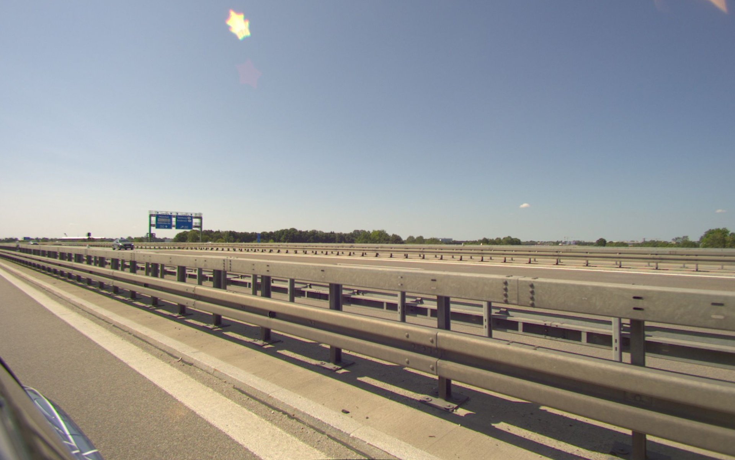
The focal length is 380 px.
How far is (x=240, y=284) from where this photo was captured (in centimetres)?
914

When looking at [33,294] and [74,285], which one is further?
[74,285]

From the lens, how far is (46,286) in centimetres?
1129

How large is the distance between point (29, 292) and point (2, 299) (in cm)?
140

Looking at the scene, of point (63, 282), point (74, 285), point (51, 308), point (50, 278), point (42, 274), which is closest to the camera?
point (51, 308)

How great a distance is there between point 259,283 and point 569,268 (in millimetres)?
15217

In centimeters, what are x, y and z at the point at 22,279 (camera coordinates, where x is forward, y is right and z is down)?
(1423, -1263, 182)

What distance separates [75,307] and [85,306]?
1.88ft

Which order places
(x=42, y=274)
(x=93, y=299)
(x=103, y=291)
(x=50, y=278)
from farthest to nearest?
(x=42, y=274)
(x=50, y=278)
(x=103, y=291)
(x=93, y=299)

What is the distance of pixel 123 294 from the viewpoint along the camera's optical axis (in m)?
9.36

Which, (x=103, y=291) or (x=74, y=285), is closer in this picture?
(x=103, y=291)

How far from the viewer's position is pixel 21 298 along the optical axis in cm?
945

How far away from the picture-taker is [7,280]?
14.0 meters

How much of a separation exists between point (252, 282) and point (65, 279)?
29.0 feet

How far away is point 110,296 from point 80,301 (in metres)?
0.68

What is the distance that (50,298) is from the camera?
9360 millimetres

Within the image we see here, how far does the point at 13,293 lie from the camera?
10.5 m

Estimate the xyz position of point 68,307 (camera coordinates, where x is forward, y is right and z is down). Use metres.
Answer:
(8.16, -6.27, 1.64)

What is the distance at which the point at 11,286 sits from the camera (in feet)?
39.0

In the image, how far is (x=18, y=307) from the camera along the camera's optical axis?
328 inches

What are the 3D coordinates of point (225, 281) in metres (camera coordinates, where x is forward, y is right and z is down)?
(9.11, -3.25, 1.23)

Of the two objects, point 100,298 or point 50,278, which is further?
point 50,278

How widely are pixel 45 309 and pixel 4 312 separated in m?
0.64
